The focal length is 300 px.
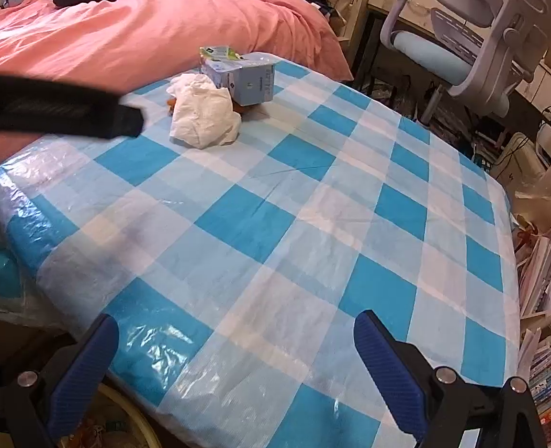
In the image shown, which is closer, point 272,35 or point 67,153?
point 67,153

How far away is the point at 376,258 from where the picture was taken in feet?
0.714

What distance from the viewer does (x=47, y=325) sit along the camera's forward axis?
241 mm

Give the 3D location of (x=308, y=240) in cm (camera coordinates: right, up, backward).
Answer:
(2.4, -1.2, -21.2)

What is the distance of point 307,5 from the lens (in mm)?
673

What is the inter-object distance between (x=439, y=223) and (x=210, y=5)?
587 mm

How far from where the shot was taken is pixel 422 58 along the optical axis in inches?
23.36

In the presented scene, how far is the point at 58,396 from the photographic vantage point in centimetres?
5.3

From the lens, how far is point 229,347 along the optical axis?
0.478 feet

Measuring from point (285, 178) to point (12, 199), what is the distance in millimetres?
231

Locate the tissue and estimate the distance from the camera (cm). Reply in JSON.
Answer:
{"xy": [205, 112], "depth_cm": 25.3}

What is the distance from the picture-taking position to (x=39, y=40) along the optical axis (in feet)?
0.781

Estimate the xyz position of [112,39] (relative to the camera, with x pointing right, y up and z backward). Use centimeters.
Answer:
(-20.8, 25.5, -29.5)

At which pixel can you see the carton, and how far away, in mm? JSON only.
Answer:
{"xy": [243, 78], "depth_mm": 268}

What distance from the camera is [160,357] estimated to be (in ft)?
0.430

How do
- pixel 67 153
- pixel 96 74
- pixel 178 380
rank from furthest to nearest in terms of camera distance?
pixel 96 74 > pixel 67 153 > pixel 178 380

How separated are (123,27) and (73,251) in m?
0.369

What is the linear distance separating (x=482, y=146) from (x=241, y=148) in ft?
4.916

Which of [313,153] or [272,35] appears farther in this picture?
[272,35]
